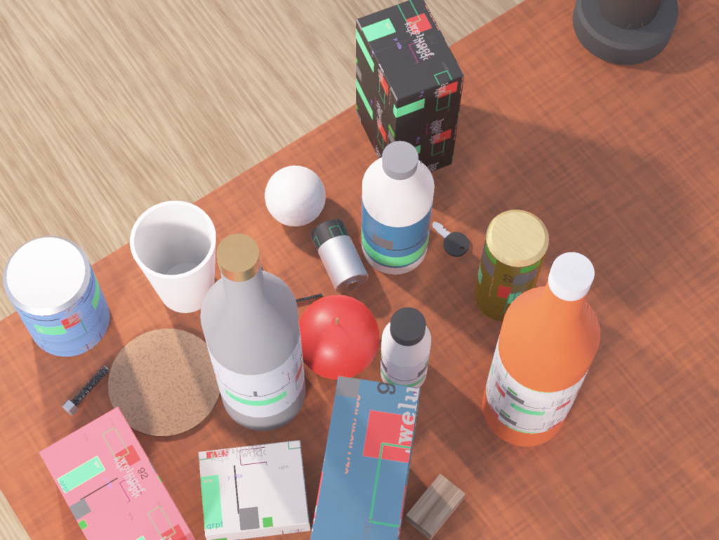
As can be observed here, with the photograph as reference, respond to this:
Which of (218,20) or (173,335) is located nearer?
(173,335)

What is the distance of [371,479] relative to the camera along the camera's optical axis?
0.996 meters

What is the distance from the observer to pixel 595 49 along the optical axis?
1380mm

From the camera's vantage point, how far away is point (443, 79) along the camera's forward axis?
3.911 feet

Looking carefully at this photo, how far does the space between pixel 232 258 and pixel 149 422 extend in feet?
1.029

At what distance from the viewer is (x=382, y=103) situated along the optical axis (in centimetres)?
124.1

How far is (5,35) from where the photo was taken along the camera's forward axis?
2.256m

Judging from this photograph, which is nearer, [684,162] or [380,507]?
[380,507]

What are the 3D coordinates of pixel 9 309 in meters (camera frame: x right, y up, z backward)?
(-0.522, -0.059, -2.064)

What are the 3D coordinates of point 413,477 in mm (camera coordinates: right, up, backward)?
(47, -182, -1219)

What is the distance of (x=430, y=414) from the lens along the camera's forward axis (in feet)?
4.076

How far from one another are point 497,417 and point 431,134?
26.6cm

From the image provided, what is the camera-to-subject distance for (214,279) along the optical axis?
1272 millimetres

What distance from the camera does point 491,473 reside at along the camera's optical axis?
1.221 m

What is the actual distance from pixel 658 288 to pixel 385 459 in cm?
40.8

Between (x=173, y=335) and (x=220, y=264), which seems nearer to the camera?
(x=220, y=264)

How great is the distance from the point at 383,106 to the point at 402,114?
3.6 centimetres
